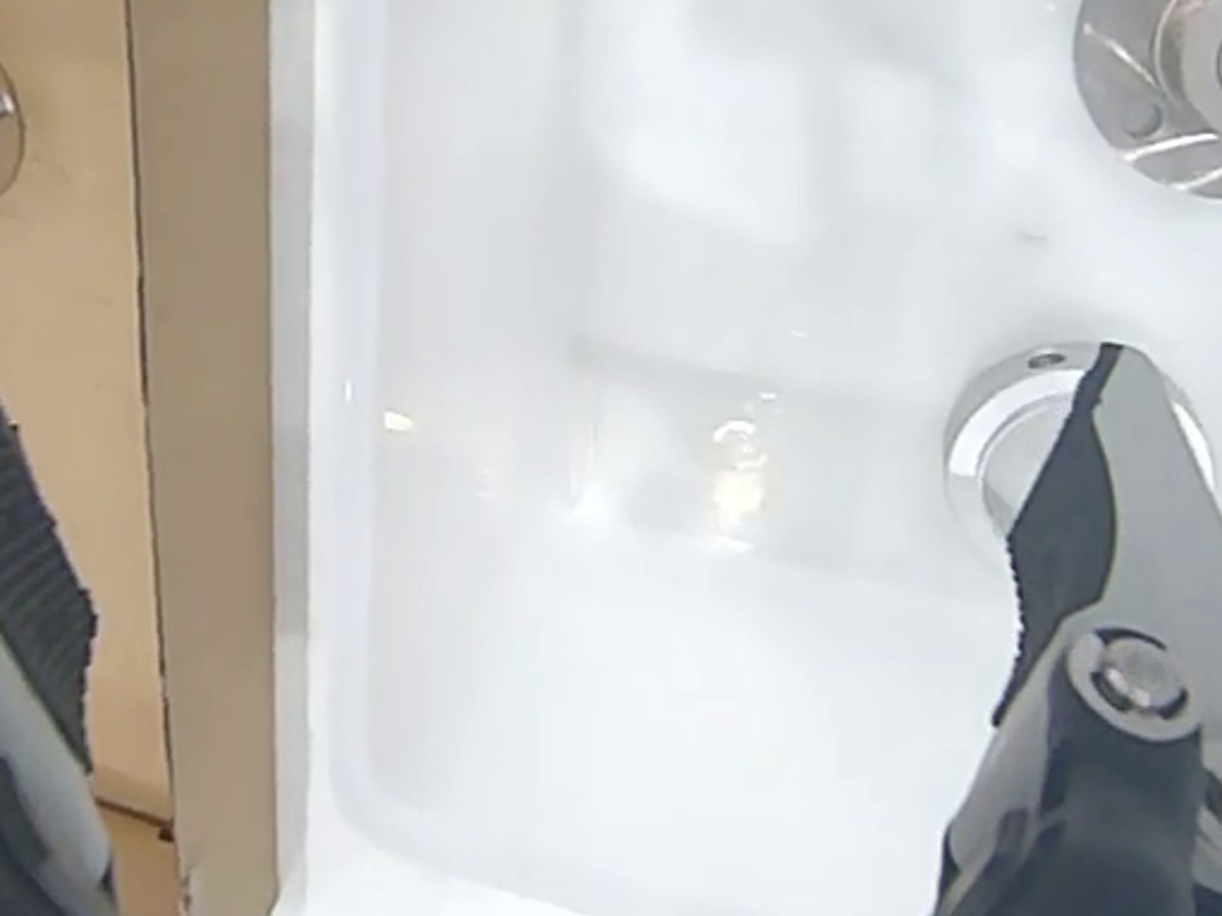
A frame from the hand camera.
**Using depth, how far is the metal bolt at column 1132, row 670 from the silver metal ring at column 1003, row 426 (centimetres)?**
15.6cm

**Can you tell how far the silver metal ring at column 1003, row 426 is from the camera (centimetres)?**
22.6cm

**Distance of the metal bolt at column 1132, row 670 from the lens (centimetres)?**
8.0cm

